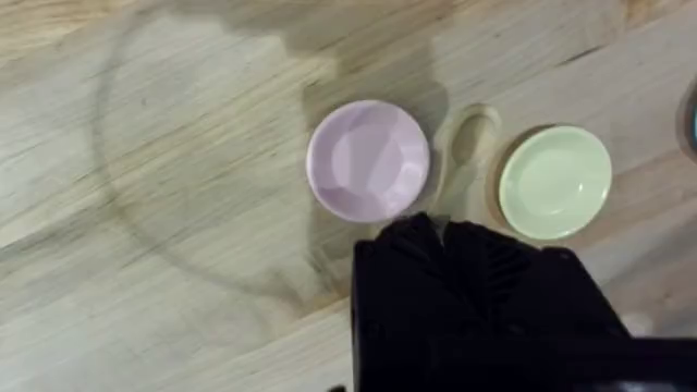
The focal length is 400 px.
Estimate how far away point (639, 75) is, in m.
0.27
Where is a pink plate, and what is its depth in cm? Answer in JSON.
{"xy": [368, 160], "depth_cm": 25.9}
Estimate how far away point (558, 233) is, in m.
0.28
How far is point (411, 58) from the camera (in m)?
0.25
